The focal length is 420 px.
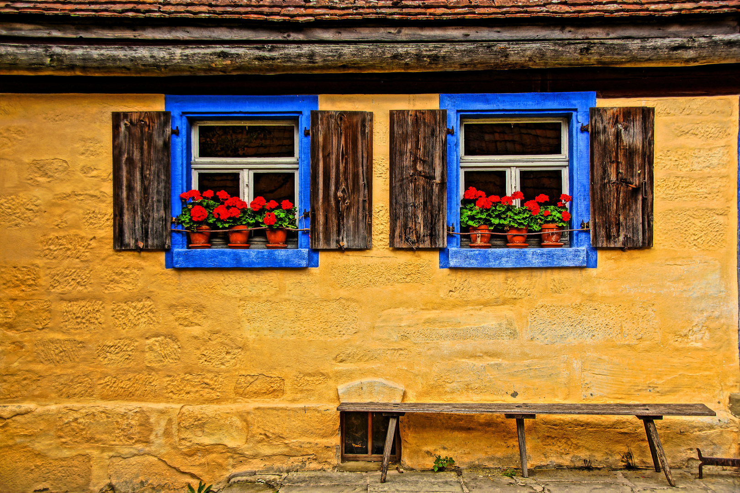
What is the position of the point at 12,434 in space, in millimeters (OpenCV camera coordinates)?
(-2641, 1387, 3078)

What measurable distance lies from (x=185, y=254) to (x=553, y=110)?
3029mm

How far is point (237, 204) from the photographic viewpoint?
10.5 feet

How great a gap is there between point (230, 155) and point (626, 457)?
379cm

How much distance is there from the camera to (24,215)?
3164mm

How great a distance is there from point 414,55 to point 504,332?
2.17 metres

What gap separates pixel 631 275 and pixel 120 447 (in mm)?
4021

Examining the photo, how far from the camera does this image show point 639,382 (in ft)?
10.2

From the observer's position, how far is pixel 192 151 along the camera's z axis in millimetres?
3350

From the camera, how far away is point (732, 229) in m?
3.13

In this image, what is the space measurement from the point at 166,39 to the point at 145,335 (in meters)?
2.24

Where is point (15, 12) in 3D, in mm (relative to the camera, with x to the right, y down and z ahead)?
(-2574, -1701, 3031)

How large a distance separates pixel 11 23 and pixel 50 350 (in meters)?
2.45

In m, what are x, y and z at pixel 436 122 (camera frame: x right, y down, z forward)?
(0.51, -0.95, 3.18)

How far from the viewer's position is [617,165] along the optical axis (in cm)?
315

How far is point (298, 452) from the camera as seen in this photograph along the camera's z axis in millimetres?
3094

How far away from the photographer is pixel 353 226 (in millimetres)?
3162

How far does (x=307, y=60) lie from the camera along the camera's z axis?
3088mm
